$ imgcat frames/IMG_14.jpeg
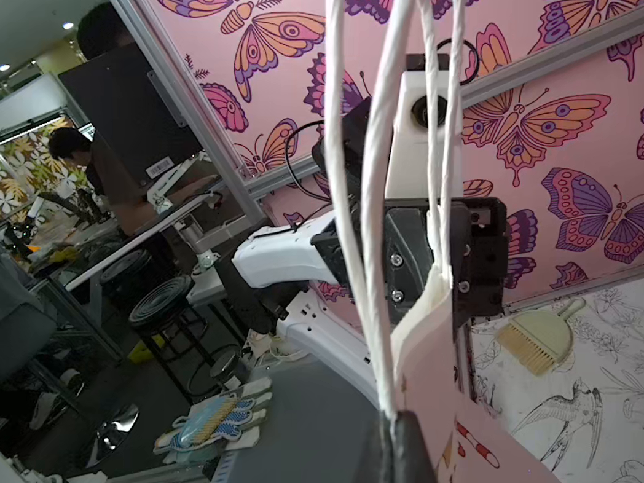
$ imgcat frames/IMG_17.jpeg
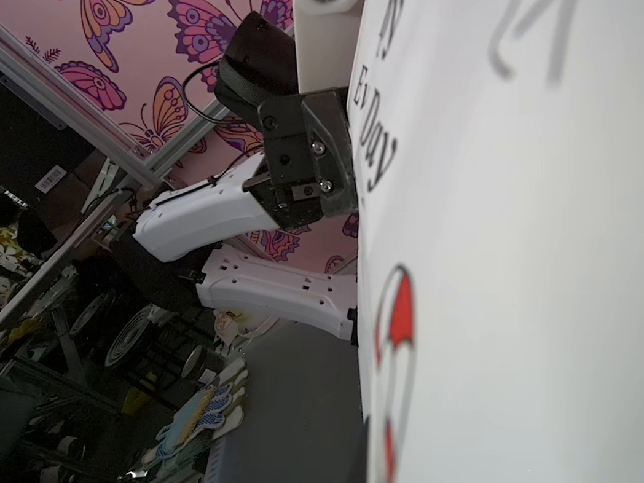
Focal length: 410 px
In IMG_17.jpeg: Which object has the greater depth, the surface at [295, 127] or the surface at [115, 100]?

the surface at [115, 100]

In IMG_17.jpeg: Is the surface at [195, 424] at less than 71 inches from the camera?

yes

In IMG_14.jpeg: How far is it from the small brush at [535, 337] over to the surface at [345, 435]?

around 14.4 inches

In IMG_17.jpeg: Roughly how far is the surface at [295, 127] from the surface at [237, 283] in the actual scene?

around 12.2 inches

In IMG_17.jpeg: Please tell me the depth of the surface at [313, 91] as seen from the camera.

around 9.6 inches

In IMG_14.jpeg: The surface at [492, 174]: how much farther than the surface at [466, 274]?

around 17.3 inches

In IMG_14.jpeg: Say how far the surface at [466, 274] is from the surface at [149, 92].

around 31.1 inches

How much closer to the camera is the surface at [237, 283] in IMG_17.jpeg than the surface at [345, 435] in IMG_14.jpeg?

9.3 inches

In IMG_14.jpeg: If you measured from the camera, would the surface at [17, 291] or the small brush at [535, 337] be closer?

the small brush at [535, 337]

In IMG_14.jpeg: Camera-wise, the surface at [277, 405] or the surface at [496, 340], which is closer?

the surface at [496, 340]

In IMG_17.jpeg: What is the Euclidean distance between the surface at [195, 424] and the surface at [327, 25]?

around 31.7 inches

